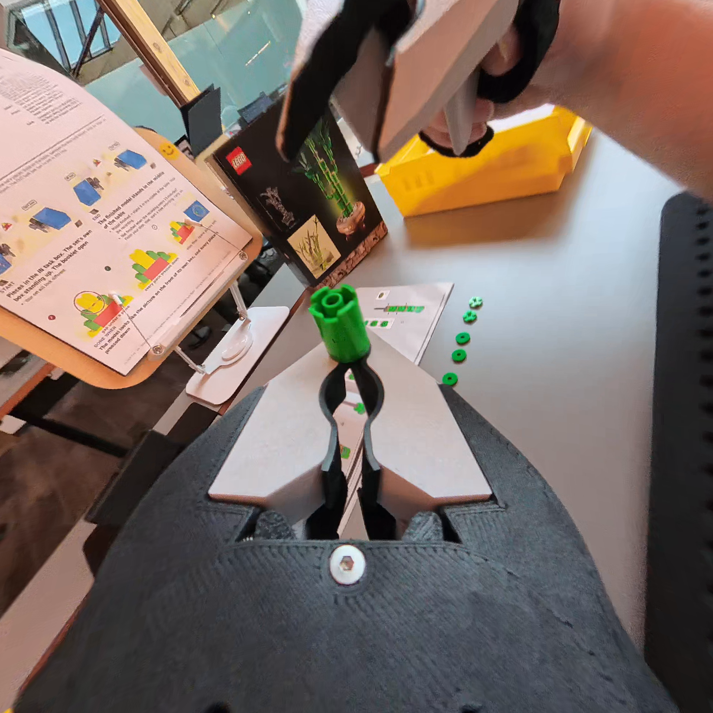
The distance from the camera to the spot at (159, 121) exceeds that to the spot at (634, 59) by 3297 mm.
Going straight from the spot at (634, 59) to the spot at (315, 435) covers 249 mm.
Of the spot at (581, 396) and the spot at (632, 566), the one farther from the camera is the spot at (581, 396).
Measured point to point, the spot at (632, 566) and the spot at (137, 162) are 669 mm apart.
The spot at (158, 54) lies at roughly 2269 mm from the camera.
